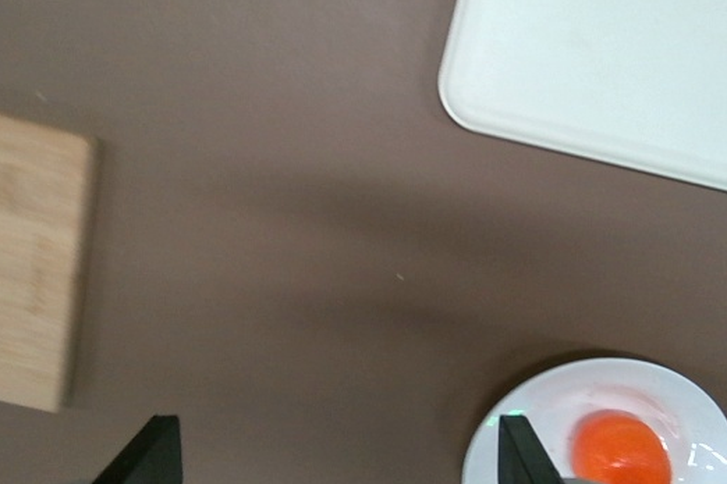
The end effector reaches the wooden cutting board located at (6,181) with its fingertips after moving 11 inches to the left, 3 inches up and 10 inches forward.
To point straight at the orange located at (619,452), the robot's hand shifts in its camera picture down.
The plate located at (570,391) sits 13 inches from the gripper's fingertips.
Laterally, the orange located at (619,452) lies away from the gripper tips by 8 inches to the right.
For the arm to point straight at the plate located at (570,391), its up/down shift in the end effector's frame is 4 inches down.
